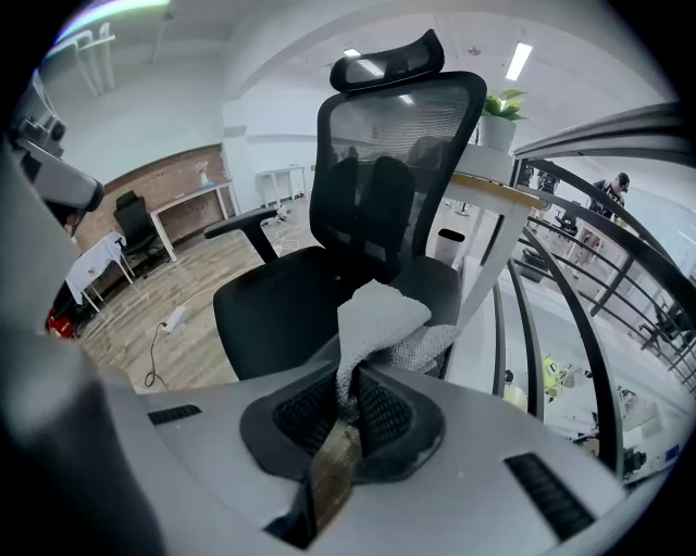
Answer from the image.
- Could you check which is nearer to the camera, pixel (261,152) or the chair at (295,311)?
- the chair at (295,311)
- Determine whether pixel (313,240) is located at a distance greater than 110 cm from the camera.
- yes
